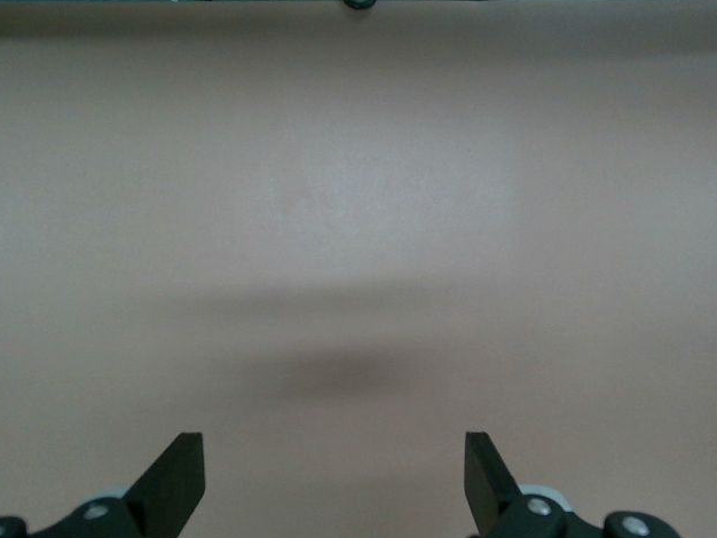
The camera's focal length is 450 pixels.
The z-distance from the camera to pixel (666, 41) is 448 mm.
The picture puts pixel (261, 455) at a depth of 478 mm.
Measured from the camera, pixel (497, 326) is 472 mm away.
Pixel (69, 218) is at a depth of 450 mm.
The z-distance from the camera to pixel (676, 102) is 454 mm.
Pixel (478, 116) sits 451 mm from the camera.
